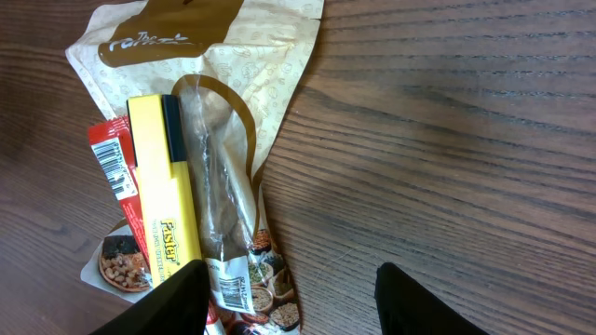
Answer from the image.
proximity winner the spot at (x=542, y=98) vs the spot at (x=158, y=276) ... the spot at (x=542, y=98)
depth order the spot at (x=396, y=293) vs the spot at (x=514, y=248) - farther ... the spot at (x=514, y=248)
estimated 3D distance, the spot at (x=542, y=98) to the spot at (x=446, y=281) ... 0.091 metres
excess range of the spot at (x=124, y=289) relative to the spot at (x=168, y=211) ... 0.051 metres
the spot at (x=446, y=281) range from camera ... 0.145 metres
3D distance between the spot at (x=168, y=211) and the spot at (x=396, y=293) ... 0.113 metres
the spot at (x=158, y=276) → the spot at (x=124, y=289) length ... 0.071 metres
